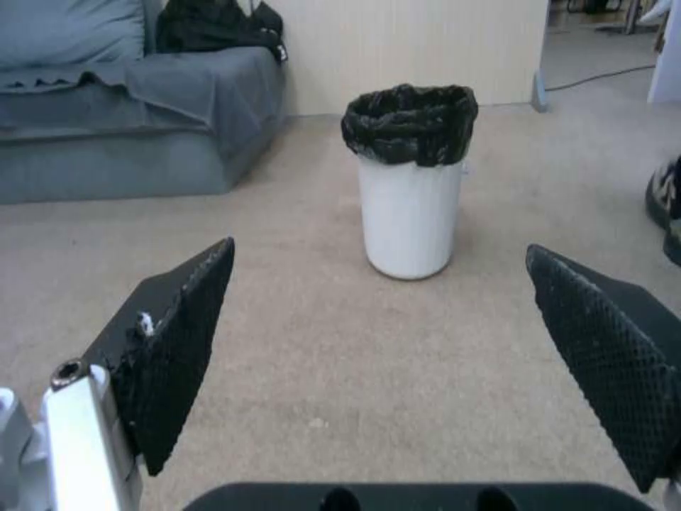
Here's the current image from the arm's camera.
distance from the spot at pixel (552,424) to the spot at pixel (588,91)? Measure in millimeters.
1739 mm
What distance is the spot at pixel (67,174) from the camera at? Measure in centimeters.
118.5 cm
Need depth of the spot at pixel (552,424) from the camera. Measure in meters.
0.465 m
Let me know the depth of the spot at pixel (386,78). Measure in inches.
66.7 in
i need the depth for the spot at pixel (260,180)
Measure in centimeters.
120.7 cm
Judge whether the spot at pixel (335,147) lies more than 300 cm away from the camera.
no
